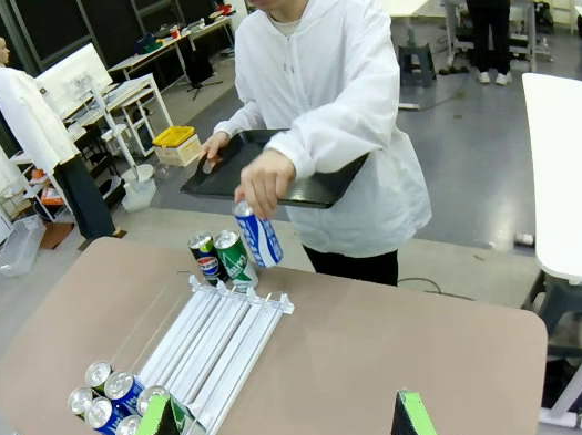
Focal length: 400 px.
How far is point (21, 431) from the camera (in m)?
0.696
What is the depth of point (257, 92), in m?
0.774
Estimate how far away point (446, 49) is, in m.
3.764
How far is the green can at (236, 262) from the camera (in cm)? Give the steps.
Physical span ≈ 12.3 cm
Edge pixels: (221, 231), (249, 286)
Apparent span = sqrt((249 - 221)^2 + (286 - 231)^2) = 62 px
Depth = focal length * physical span / apparent span = 400 * 12.3 / 62 = 79.4 cm
